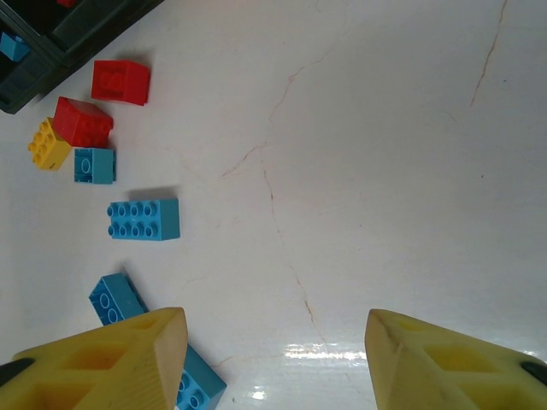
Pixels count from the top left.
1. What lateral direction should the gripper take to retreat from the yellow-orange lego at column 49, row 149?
right
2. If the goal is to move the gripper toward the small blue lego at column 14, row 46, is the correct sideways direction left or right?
left
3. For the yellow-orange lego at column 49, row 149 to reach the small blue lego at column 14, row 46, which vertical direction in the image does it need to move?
up
